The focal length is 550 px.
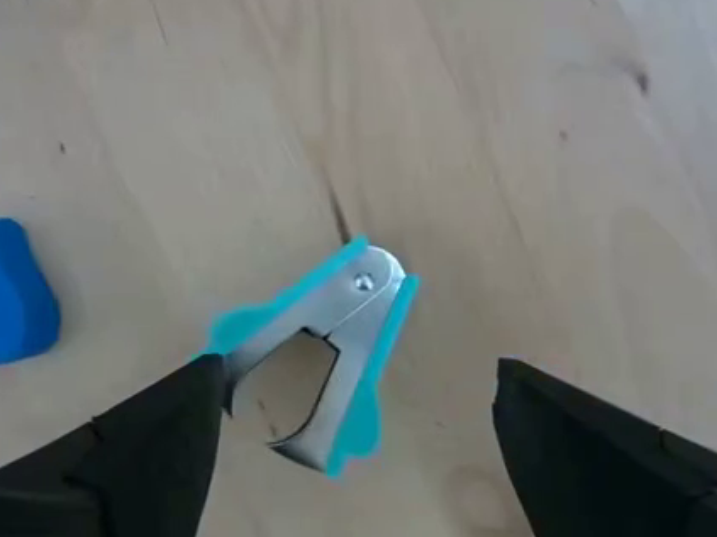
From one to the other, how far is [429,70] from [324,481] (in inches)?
4.54

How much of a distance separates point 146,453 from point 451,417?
0.099 meters

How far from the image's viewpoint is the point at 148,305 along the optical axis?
5.73 inches

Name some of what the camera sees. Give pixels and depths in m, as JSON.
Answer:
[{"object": "teal staple remover", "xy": [355, 322], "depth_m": 0.131}]

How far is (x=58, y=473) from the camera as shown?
0.187 feet

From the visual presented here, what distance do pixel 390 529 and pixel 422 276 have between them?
0.069m

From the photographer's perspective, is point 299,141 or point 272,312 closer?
point 272,312

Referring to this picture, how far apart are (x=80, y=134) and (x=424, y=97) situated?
0.095 metres

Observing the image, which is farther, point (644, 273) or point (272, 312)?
point (644, 273)

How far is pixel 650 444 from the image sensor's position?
2.85 inches

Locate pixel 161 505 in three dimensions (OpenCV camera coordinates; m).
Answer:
(-0.027, 0.032, 0.071)

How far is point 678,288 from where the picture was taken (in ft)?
0.508

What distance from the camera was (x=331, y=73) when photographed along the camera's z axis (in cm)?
15.1

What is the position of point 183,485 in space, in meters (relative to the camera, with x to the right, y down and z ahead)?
(-0.027, 0.033, 0.080)

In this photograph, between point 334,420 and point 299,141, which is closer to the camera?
point 334,420

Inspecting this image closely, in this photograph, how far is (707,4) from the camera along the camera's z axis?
0.518ft

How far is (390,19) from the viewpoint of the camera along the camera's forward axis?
6.00 inches

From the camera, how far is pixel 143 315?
145 mm
